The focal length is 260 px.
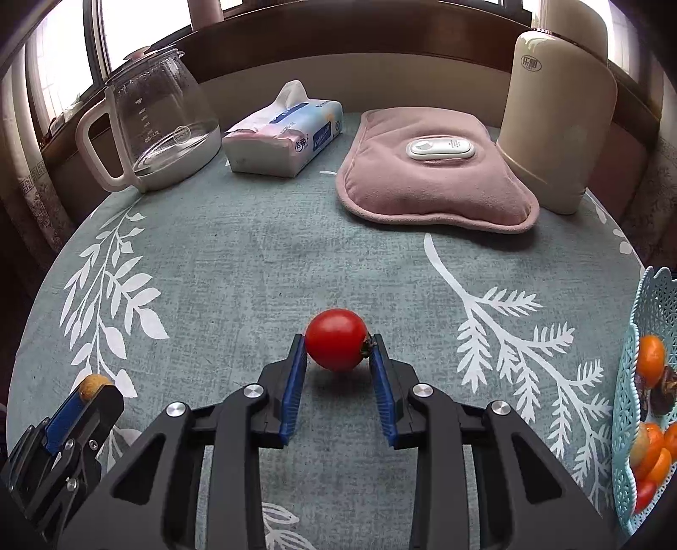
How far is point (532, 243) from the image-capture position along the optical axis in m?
0.162

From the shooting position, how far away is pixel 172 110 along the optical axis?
236 mm

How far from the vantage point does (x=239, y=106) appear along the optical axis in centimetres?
38.8

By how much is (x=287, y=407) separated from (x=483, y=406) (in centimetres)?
9.8

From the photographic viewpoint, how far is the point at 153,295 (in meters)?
0.167

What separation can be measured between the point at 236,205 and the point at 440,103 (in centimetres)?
38.7

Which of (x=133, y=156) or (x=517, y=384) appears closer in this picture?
(x=517, y=384)

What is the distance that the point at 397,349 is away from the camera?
0.431 ft

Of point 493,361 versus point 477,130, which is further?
point 477,130

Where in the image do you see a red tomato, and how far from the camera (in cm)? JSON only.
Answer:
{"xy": [336, 338], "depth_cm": 11.0}

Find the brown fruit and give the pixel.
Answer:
[93,384]

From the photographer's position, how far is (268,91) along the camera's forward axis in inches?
14.42

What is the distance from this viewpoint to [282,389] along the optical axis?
0.268ft

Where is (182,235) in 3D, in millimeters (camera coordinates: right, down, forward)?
(-137, -38, 202)

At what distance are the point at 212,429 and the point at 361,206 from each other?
0.560 ft

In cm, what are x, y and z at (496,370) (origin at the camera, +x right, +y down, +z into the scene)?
(8.6, 5.0, 11.4)

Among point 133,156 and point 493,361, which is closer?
point 493,361

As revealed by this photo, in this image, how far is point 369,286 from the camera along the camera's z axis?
0.509ft

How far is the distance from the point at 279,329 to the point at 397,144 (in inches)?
7.45
